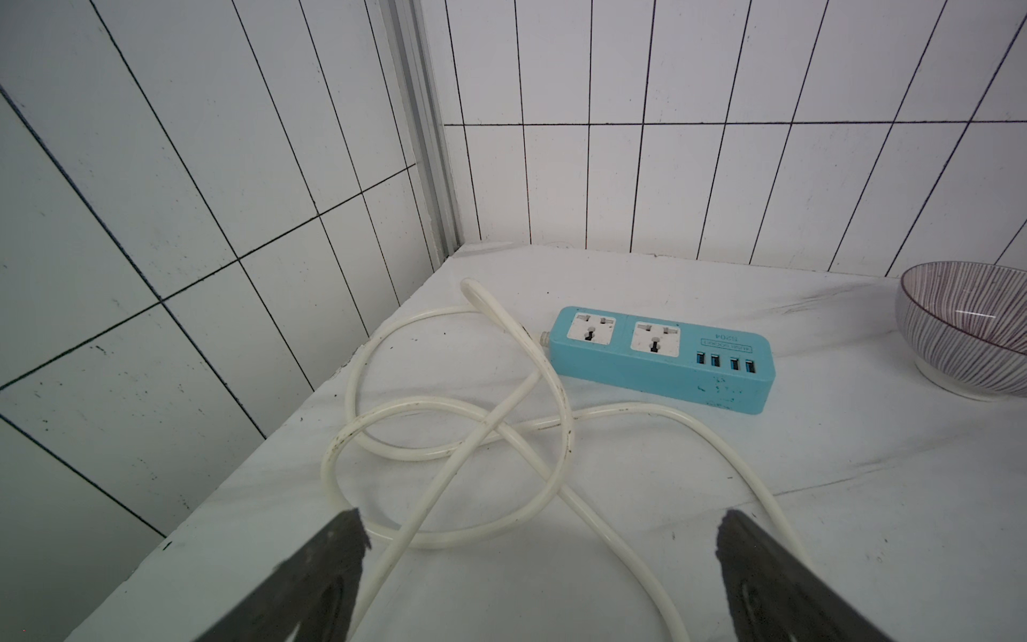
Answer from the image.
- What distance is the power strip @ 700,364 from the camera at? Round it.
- Looks like 10in.
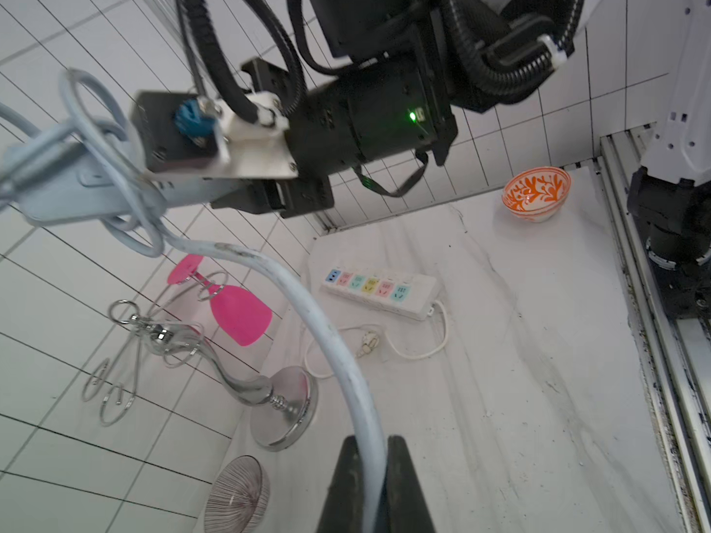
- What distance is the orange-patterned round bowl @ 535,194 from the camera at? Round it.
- Looks like 25in.
